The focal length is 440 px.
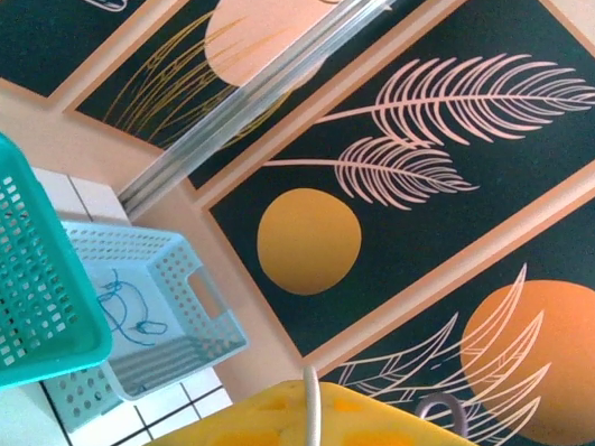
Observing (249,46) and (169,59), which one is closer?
(169,59)

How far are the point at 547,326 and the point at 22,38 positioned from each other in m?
0.740

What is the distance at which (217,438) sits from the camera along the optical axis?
0.226 feet

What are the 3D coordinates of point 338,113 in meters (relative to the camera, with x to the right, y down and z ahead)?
(0.069, -0.180, 0.743)

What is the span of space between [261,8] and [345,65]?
17.6cm

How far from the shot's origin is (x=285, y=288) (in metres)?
0.740

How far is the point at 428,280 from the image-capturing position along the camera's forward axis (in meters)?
0.673

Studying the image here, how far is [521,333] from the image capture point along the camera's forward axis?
0.626m

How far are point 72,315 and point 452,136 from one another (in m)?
0.571

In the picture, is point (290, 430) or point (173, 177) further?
point (173, 177)

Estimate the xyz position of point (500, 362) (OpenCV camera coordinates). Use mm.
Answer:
(294, 202, 630)

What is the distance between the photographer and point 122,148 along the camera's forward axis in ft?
2.339

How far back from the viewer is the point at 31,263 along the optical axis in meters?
0.407

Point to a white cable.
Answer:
(310, 431)

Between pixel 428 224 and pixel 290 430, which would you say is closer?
pixel 290 430

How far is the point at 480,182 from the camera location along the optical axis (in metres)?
0.666

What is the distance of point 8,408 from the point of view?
0.377m

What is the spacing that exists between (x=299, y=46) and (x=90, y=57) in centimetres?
33.9

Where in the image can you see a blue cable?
(124, 308)
